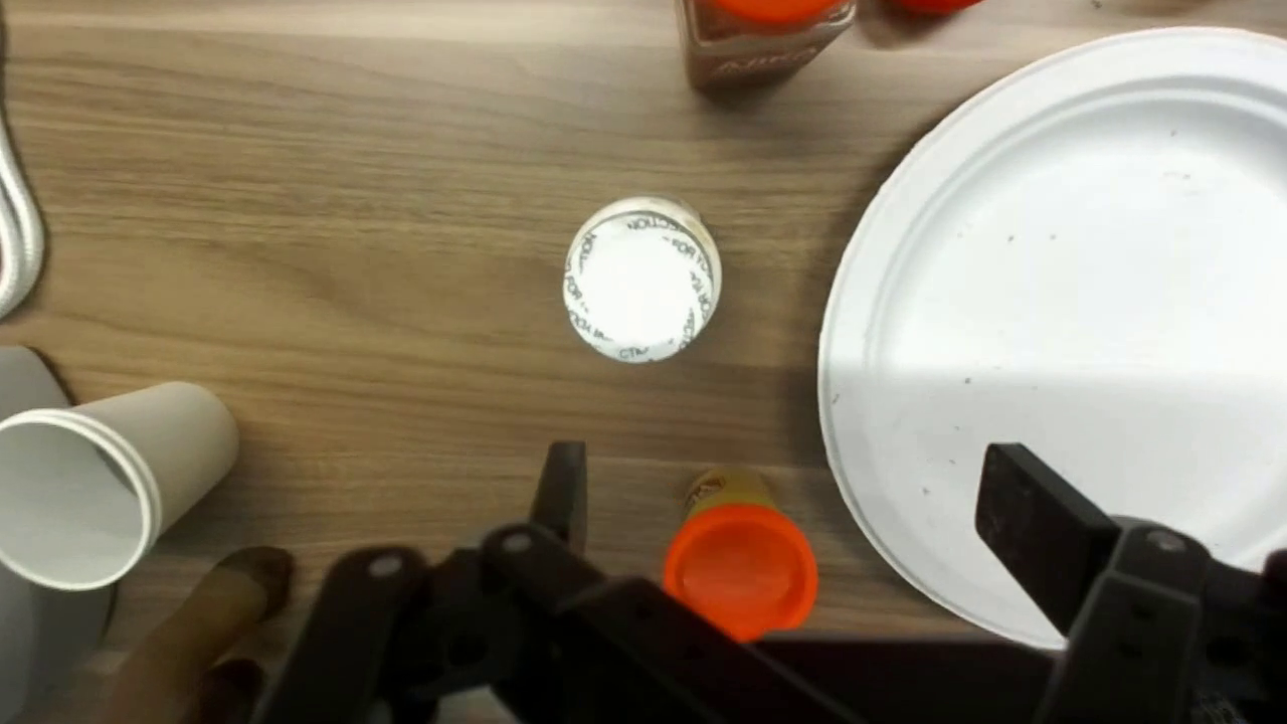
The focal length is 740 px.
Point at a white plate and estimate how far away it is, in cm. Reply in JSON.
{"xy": [1057, 310], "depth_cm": 27.0}
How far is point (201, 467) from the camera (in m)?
0.27
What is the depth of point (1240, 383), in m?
0.27
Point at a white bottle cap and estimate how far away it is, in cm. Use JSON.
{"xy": [640, 273], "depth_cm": 19.1}
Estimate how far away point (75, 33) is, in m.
0.27
